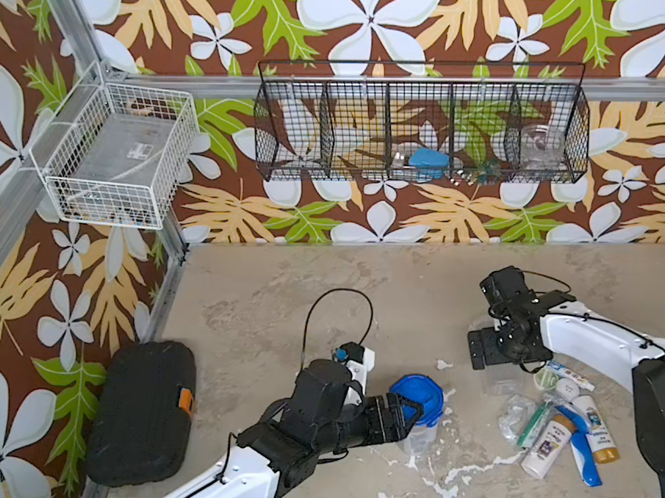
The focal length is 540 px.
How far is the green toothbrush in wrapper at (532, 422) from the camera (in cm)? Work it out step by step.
Real size ≈ 9.9 cm
Endpoints: (517, 446), (547, 398)
Size in pixels = √((547 - 517)² + (446 - 398)²) = 57 px
Distance from the camera = focal length · real size / size in pixels = 540 · 9.9 / 57 = 93.8 cm
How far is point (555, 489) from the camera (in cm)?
88.9
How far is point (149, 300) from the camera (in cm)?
116.7
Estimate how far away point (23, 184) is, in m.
0.733
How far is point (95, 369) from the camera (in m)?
0.951
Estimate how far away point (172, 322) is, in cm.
111.0
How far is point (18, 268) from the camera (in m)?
0.756
